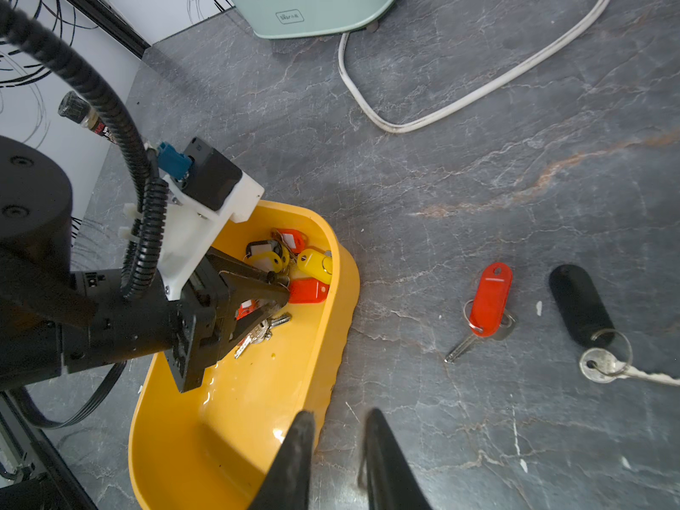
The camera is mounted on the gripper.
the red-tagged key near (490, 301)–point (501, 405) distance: 6.2 centimeters
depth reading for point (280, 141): 34.7 centimeters
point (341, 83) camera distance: 32.2 centimeters
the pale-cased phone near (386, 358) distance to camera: not in view
